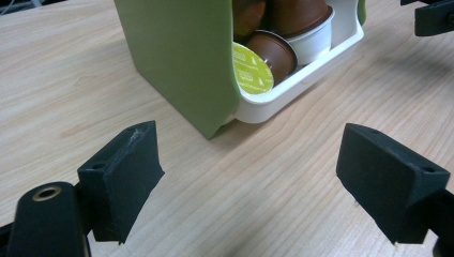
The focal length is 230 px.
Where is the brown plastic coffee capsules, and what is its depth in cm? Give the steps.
Pixel: (278, 50)
Opposite edges: (264, 60), (287, 44)
Apparent size = √((287 − 264)² + (60 − 44)²) = 28 px
Actual size ≈ 2.3 cm
Distance from the camera = focal length × actual size ÷ apparent size = 230 × 2.3 ÷ 28 = 18.9 cm
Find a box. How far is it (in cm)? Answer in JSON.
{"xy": [182, 59], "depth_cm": 14.6}
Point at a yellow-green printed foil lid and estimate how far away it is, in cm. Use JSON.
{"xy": [252, 69], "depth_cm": 16.5}
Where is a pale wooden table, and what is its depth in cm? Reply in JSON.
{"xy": [299, 177], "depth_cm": 16.9}
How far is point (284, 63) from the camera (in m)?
0.183
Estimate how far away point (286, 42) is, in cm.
18.0
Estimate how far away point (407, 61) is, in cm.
26.8
